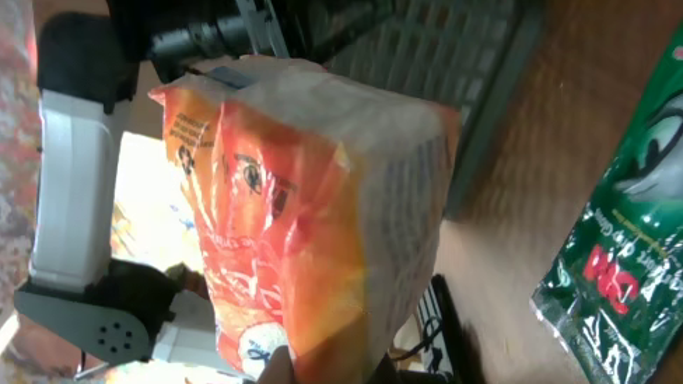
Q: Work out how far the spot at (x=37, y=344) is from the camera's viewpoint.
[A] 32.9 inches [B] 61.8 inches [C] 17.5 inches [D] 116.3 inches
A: [D] 116.3 inches
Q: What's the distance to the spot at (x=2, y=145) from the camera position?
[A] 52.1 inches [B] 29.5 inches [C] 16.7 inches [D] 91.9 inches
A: [D] 91.9 inches
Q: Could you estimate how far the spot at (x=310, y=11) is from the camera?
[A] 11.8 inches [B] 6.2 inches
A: [A] 11.8 inches
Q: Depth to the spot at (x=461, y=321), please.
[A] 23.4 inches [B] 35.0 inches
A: [A] 23.4 inches
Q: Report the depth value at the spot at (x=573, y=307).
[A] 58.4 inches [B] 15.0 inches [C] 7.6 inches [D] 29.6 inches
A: [B] 15.0 inches
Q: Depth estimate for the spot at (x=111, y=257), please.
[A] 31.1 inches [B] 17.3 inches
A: [B] 17.3 inches
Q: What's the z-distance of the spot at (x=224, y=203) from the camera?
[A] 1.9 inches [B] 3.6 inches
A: [B] 3.6 inches
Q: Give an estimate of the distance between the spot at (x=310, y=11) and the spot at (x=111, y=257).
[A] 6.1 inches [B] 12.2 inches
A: [B] 12.2 inches
